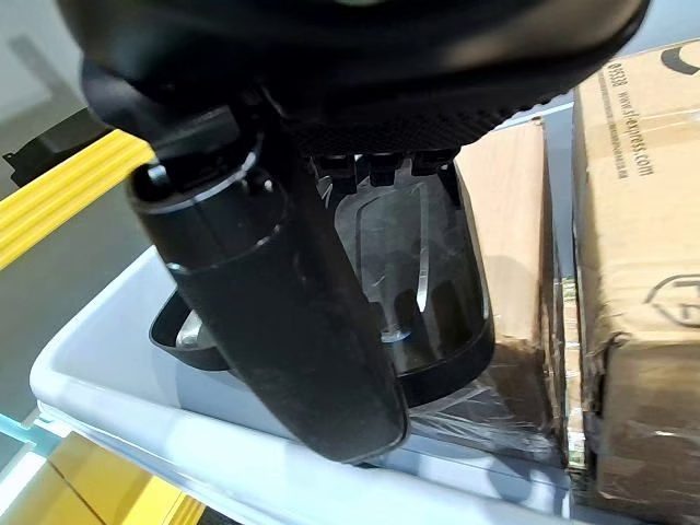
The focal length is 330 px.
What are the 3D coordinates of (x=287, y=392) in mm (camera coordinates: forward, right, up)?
(70, -13, -26)

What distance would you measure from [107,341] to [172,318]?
5.6cm

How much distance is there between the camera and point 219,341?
0.201ft

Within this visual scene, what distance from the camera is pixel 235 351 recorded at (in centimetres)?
6.2

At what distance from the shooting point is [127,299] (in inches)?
12.38

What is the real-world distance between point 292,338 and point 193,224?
0.088 feet

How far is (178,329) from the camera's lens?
1.107 feet

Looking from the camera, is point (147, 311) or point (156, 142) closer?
point (156, 142)

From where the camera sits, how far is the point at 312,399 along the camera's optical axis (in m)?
0.07

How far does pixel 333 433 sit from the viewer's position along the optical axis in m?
0.08

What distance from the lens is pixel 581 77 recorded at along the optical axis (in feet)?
0.16

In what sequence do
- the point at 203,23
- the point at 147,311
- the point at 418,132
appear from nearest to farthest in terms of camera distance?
the point at 203,23 < the point at 418,132 < the point at 147,311

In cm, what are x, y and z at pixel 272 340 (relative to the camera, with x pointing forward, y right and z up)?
(6.2, -1.4, -1.3)

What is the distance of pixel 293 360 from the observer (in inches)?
2.57

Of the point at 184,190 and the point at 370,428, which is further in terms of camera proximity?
the point at 370,428

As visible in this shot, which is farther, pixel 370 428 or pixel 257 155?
pixel 370 428

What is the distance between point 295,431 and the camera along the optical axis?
0.261ft

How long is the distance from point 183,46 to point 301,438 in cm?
8.1

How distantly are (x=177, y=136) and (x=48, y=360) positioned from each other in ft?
1.04

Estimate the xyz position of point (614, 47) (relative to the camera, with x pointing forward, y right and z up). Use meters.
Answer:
(0.043, 0.036, 0.030)

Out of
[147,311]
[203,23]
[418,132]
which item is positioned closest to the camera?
[203,23]
